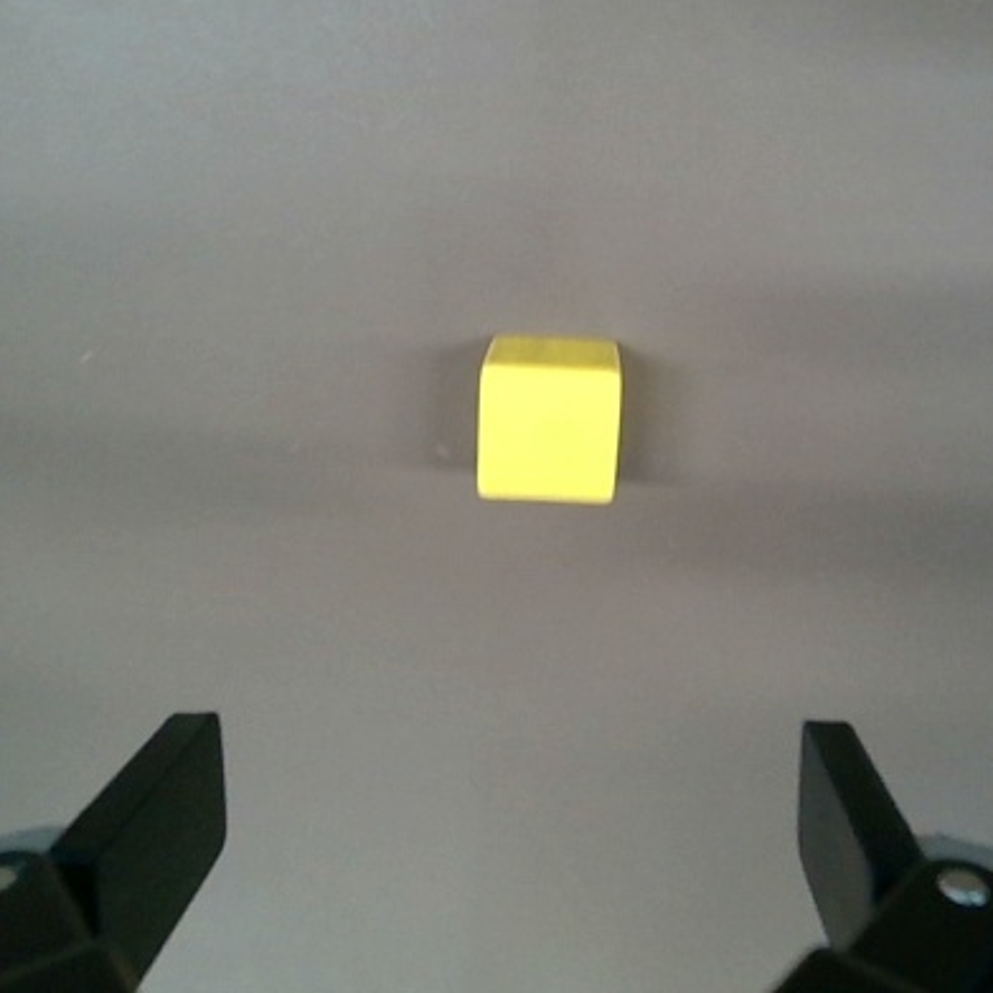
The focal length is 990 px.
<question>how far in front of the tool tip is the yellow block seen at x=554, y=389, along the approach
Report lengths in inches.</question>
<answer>7.3</answer>
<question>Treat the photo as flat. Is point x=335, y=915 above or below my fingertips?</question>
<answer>below</answer>
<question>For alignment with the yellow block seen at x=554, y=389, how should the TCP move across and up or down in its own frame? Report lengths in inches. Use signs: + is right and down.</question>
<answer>(0.1, -1.5)</answer>
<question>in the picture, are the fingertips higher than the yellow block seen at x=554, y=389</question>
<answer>no</answer>
